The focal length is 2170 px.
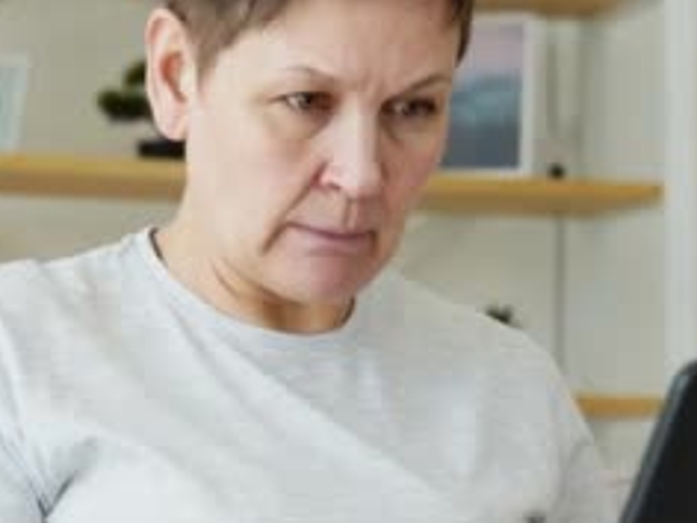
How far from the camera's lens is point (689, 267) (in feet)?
10.9

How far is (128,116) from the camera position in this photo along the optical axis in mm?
3185

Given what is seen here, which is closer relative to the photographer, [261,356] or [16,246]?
[261,356]

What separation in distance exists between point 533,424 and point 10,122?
6.59 ft

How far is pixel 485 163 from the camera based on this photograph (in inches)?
132

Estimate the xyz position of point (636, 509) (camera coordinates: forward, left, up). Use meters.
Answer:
(0.80, -0.11, -0.09)

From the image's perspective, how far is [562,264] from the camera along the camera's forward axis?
367 cm

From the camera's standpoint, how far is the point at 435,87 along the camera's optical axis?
1.17 metres

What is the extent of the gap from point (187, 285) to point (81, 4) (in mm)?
2235

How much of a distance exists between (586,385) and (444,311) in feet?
7.64

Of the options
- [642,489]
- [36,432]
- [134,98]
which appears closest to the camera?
[642,489]

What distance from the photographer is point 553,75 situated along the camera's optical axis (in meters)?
3.68

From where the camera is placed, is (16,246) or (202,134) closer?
(202,134)

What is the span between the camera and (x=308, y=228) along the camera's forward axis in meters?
1.18

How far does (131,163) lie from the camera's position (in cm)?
306

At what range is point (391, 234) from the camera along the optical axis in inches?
47.1

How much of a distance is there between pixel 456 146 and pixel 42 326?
223 centimetres

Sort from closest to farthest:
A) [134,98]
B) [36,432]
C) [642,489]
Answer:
[642,489], [36,432], [134,98]

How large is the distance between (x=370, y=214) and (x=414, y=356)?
0.13 metres

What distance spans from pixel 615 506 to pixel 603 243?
2.26 m

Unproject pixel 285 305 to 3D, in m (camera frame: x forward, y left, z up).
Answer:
(1.26, 0.04, -0.03)

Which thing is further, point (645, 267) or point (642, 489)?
point (645, 267)

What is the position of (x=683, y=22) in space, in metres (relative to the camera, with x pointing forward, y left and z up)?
(3.33, -0.51, 0.36)
